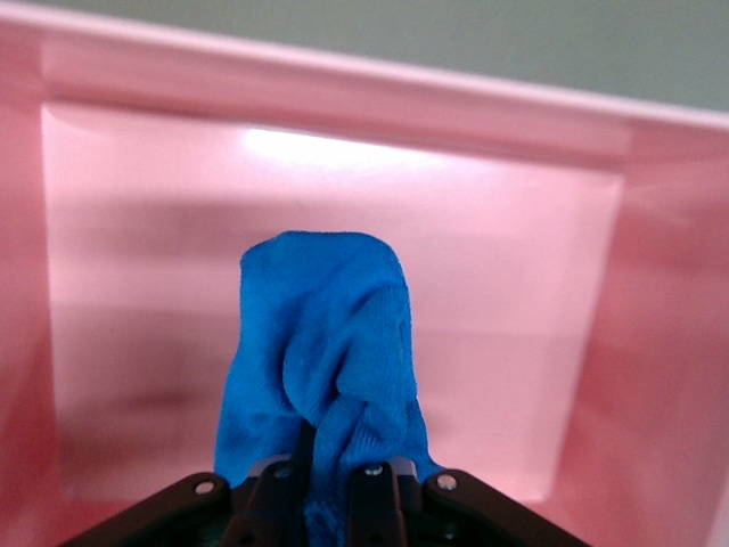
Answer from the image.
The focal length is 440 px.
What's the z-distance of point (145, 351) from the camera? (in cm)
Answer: About 22.7cm.
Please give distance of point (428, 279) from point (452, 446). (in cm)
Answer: About 10.6cm.
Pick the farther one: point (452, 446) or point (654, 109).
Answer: Point (452, 446).
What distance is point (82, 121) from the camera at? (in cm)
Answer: About 19.9cm.
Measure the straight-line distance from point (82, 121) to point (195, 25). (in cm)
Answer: About 6.7cm.
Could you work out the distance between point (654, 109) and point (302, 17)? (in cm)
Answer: About 15.1cm.
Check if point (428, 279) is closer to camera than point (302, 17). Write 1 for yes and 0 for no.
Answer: 0
